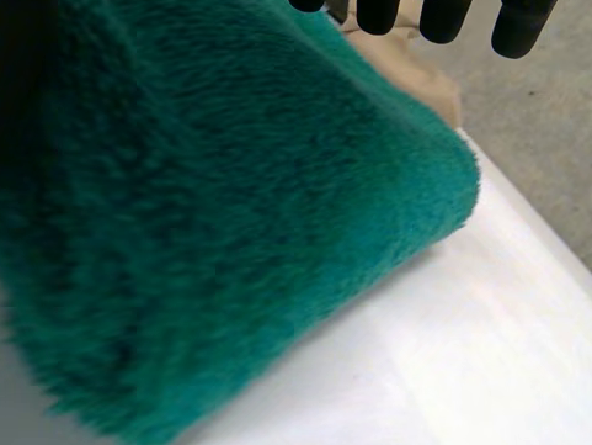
Which has the lower depth value, pixel <399, 356> or pixel <518, 313>?

Pixel <399, 356>

Hey, which is nearer the camera, pixel <405, 367> or pixel <566, 200>?

Pixel <405, 367>

What's the z-distance of pixel <517, 308> from the camera (centimeters)?

27.1 cm

What's the depth to pixel <505, 134> (centimeters)?

68.7 cm

